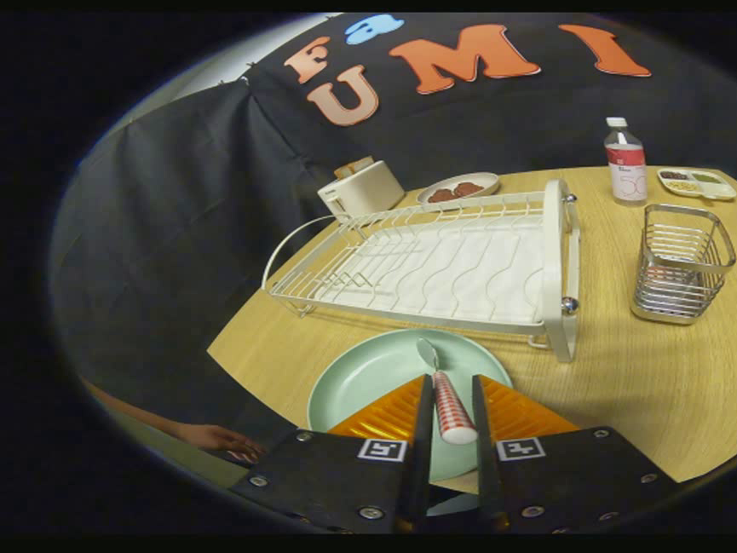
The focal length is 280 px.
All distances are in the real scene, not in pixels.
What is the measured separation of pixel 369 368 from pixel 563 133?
0.72m

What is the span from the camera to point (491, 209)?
0.48 metres

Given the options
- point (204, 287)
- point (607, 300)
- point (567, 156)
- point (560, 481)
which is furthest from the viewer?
point (204, 287)

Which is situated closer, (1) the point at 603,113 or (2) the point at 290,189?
(1) the point at 603,113

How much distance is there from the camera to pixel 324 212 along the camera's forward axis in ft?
3.92

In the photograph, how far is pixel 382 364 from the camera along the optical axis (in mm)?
299

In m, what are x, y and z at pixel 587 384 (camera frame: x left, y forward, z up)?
(-0.188, 0.174, -0.114)

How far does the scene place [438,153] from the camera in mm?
739

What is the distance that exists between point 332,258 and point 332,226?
0.26 meters

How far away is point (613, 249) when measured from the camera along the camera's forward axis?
0.856 feet

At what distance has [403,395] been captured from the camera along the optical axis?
0.12m

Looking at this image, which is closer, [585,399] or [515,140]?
[585,399]

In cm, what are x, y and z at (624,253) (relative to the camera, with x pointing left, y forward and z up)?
(-32.0, 24.5, 3.9)

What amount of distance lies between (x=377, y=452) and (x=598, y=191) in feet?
1.84

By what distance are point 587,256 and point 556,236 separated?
0.20m

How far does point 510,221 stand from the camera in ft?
1.32

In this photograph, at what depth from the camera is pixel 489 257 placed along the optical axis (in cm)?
37.0

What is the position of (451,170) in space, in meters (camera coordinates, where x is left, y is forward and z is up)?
(-0.230, 0.759, 0.369)

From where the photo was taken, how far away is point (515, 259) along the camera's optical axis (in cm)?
33.7

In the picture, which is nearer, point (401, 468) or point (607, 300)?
point (401, 468)

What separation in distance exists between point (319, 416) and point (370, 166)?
66.8 centimetres

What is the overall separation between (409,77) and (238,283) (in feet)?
3.35

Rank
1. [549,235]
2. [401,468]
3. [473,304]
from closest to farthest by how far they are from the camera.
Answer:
[401,468] → [549,235] → [473,304]
